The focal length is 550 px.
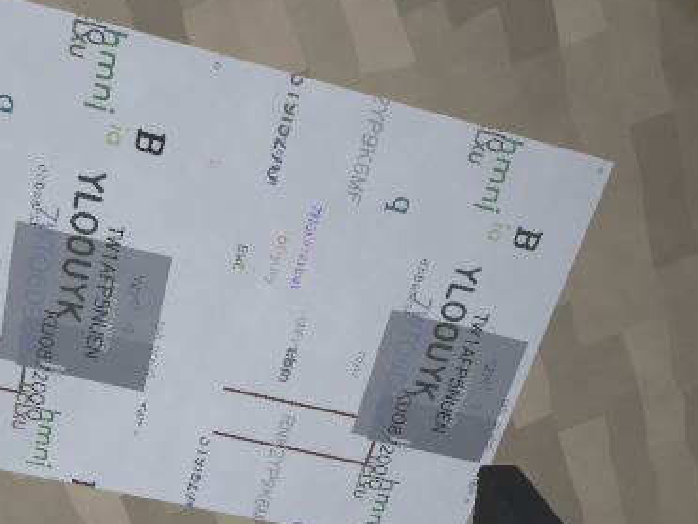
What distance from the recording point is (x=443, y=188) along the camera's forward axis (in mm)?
251

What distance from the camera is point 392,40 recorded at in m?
0.23

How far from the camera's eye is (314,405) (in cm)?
26.2

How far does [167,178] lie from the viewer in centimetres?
22.6

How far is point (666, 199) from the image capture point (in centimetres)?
27.3

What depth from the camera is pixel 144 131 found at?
0.22 meters

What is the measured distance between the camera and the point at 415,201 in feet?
0.82

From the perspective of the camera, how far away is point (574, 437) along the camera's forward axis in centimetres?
29.3

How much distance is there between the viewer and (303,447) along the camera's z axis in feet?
0.87
